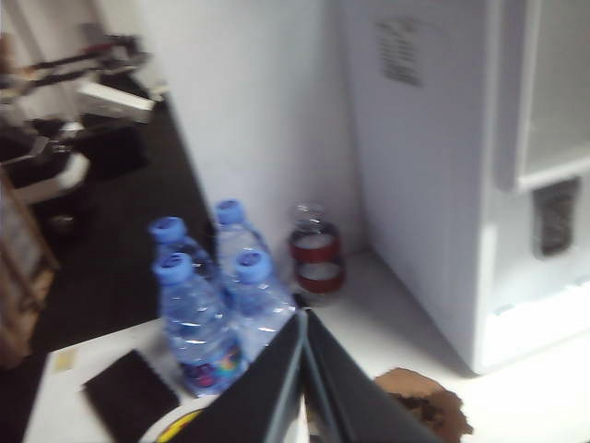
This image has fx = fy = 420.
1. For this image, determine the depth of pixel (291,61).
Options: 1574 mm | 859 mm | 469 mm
469 mm
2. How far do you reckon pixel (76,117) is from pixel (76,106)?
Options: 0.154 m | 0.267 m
0.154 m
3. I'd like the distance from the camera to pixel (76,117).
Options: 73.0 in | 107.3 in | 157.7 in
157.7 in
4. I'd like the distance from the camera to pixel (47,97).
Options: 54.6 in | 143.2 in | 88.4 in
143.2 in
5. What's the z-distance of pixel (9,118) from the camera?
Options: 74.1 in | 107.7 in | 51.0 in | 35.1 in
107.7 in
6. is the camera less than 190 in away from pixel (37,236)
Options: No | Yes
Yes
